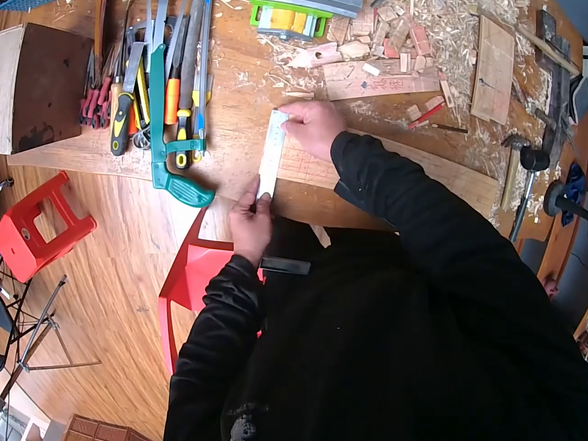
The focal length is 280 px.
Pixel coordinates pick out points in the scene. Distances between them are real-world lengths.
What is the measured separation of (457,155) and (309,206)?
0.339m

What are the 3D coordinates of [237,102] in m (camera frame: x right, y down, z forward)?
(-0.098, -0.201, 0.444)

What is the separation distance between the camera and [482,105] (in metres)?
0.453

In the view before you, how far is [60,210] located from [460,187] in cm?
157.1

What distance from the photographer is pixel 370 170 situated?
0.339 m

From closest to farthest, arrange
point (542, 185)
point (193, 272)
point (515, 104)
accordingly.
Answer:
point (515, 104), point (542, 185), point (193, 272)

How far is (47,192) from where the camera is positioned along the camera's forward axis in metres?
1.054

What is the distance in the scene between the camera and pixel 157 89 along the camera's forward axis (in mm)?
389

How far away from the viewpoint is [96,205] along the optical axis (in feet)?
3.920

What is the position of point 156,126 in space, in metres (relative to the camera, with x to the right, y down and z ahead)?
(-0.231, -0.156, 0.409)

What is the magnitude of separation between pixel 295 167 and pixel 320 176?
48 millimetres

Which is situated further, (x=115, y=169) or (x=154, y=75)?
(x=115, y=169)

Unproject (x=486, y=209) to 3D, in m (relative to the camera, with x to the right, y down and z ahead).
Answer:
(0.463, -0.023, 0.558)

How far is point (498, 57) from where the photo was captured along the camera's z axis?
0.408 m

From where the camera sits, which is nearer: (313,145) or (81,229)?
(313,145)

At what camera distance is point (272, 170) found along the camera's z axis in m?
0.484

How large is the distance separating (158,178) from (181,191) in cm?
4.7

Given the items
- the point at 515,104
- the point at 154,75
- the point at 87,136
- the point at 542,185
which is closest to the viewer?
the point at 154,75

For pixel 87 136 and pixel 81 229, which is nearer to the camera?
pixel 87 136

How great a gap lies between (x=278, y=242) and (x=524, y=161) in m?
0.658

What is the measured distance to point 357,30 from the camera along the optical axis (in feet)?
1.284

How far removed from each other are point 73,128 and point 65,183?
3.437 feet

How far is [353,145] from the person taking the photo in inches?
14.12
